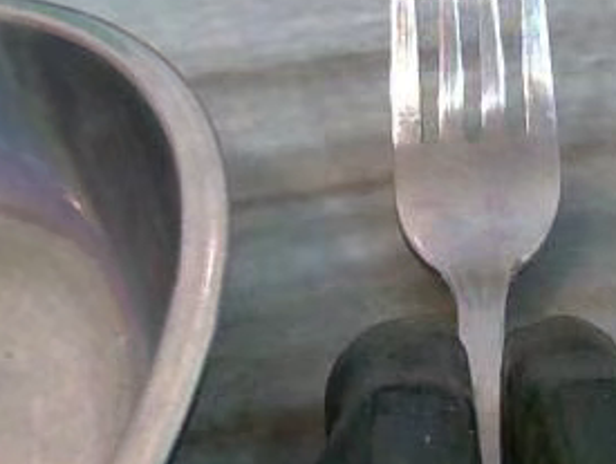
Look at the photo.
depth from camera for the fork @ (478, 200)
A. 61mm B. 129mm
B.
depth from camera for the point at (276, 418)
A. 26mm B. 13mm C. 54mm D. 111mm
D.
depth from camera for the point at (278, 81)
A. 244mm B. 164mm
B.
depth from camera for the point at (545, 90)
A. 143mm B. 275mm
A.
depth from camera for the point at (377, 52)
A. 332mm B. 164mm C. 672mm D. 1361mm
B.
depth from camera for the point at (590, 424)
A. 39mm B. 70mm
B.
